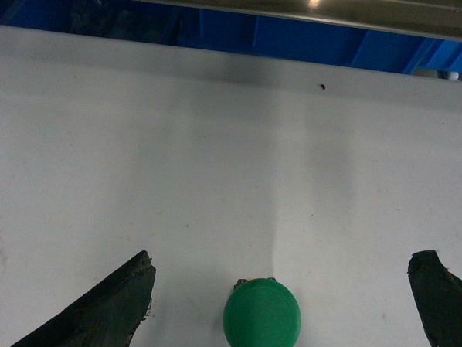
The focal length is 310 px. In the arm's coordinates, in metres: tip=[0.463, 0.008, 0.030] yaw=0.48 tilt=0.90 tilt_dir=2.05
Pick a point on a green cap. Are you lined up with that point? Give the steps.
Green cap: at (262, 320)
Where the gripper would land if lowered vertically: (269, 276)
Error right in the picture ≈ -0.003 m
Error up in the picture ≈ -0.020 m
Picture right, in the arm's axes = (cos(yaw), sin(yaw)) = (cos(0.48), sin(0.48)) = (0.887, 0.462)
Picture up, in the arm's axes = (-sin(yaw), cos(yaw)) = (-0.462, 0.887)
Move = error right × picture right + error up × picture up = -0.003 × (0.887, 0.462) + (-0.020) × (-0.462, 0.887) = (0.007, -0.019) m
Target = tip + move = (0.463, 0.008) + (0.007, -0.019) = (0.470, -0.011) m
Distance to move = √(0.007² + (-0.019)²) = 0.02025 m
Lined up (within 0.02 m)? 0.02025 ≥ 0.02, so no
